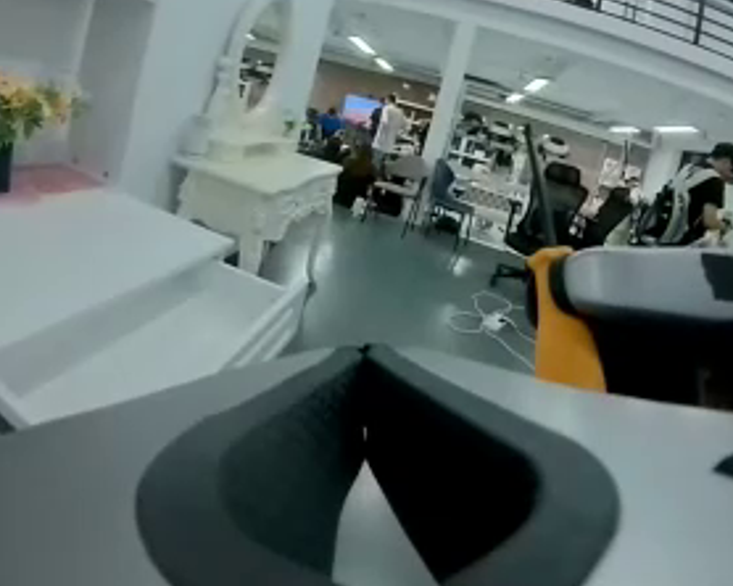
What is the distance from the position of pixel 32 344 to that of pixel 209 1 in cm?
138.0

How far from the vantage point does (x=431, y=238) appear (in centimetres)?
426.3

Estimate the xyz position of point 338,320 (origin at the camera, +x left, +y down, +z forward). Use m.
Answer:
(0.156, 0.160, 2.318)

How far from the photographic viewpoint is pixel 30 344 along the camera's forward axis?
443 millimetres

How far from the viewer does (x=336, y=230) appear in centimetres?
367.6

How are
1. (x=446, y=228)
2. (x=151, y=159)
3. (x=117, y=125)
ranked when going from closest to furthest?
(x=117, y=125) < (x=151, y=159) < (x=446, y=228)

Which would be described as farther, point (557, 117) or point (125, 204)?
point (557, 117)

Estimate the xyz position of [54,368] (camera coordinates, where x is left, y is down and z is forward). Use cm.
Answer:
(46.2, 14.2, 53.3)

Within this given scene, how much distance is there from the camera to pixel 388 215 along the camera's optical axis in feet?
14.878

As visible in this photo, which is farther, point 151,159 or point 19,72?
point 151,159

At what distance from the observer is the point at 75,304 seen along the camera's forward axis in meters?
0.516

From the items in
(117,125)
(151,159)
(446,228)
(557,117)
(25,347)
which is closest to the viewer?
(25,347)

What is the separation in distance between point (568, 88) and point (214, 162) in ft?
17.763

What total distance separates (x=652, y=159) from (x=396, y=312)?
572.8 cm

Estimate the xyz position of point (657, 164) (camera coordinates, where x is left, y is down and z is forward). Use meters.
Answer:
(-4.828, -1.789, 5.468)

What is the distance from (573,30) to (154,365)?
15.228 feet

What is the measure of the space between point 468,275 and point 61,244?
3.249 meters

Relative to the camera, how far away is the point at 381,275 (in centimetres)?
307.4

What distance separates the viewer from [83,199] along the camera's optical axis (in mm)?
809

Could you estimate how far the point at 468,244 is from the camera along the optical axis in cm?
440.9

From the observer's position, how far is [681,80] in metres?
3.307

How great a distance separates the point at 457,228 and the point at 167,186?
3478 mm

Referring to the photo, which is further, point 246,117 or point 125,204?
point 246,117
